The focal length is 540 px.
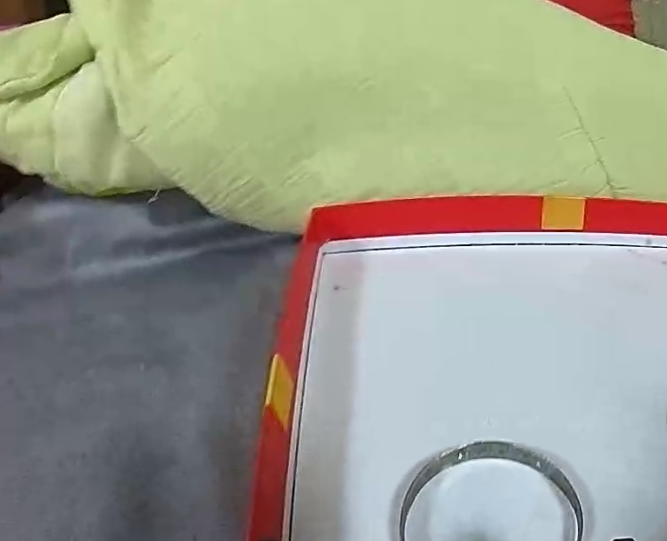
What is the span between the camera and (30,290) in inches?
14.10

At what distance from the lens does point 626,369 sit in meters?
0.203

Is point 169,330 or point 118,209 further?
point 118,209

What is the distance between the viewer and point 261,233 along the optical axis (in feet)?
1.136

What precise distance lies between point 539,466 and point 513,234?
0.500ft

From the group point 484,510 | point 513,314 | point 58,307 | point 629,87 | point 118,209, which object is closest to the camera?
point 484,510

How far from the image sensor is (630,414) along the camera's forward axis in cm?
18.3

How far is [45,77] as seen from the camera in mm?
306

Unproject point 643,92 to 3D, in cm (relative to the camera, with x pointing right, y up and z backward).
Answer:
(17.3, 11.8, -26.9)

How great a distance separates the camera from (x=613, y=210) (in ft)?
0.907

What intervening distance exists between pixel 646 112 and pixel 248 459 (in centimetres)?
28.2

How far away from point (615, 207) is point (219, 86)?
22.7cm

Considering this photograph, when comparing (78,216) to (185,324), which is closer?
(185,324)

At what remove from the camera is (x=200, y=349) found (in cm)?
26.1

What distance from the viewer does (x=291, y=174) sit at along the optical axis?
0.961 feet

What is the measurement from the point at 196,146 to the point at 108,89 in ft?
0.241

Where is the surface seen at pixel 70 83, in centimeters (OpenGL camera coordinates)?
(-17.4, 13.1, -30.7)

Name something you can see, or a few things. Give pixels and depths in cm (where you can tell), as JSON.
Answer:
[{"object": "silver open bangle", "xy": [491, 526]}, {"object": "long green pillow", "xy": [426, 81], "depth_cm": 27.3}, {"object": "grey bedspread", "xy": [7, 474], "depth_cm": 20.8}]
